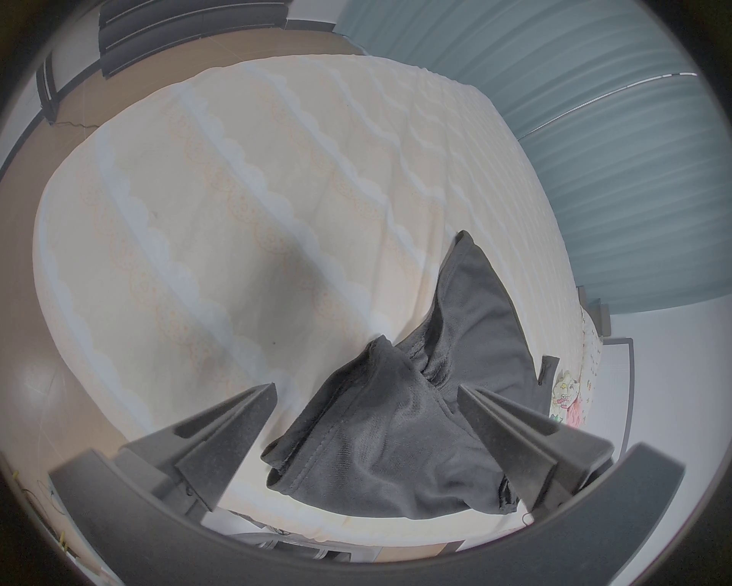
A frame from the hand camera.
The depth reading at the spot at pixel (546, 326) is 38.8cm.
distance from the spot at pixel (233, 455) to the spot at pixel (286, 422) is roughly 5.8cm
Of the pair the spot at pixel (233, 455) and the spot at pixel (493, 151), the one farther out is the spot at pixel (493, 151).
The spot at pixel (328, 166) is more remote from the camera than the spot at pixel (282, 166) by 2.0cm.
